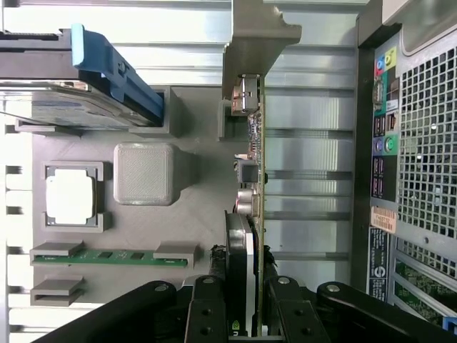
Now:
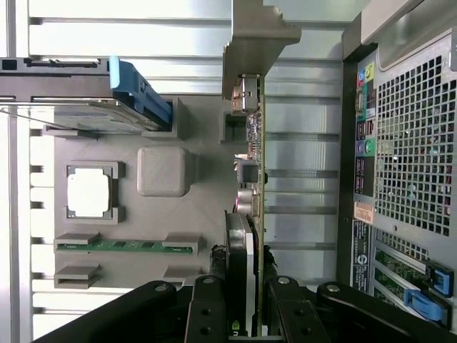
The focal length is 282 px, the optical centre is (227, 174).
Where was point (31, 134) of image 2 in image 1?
[6, 131]
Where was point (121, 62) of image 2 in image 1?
[87, 32]
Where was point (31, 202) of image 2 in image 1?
[7, 207]
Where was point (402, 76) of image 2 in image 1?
[434, 60]
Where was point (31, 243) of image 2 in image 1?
[7, 253]
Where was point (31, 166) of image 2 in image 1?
[7, 166]
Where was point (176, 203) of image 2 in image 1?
[169, 207]
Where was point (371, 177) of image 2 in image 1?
[393, 179]
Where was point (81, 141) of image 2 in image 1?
[62, 139]
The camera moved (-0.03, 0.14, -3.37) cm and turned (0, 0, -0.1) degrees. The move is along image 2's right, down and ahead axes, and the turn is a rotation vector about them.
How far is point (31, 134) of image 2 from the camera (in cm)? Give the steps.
Match in image 1: (6, 131)
Lens distortion: small
With the camera's turn undone = (6, 131) rotated by (0, 0, 0.1) degrees = (6, 131)
Parallax in x = 6 - 31 = -25 px
Pixels from centre = 6 - 227 = -221 px
Depth = (focal length × move right - pixels from centre × move ahead) / parallax = (282 × (-0.03) - (-221) × (-3.37)) / (-25) = (-8.46 - 744.77) / (-25) = -753.23 / (-25) = 30.1 cm
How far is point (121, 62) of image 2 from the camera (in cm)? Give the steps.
Match in image 1: (87, 32)
Lens distortion: small
With the camera's turn undone = (87, 32) rotated by (0, 0, 0.1) degrees = (87, 32)
Parallax in x = 87 - 121 = -34 px
Pixels from centre = 87 - 227 = -140 px
Depth = (focal length × move right - pixels from centre × move ahead) / parallax = (282 × (-0.03) - (-140) × (-3.37)) / (-34) = (-8.46 - 471.8) / (-34) = -480.26 / (-34) = 14.1 cm
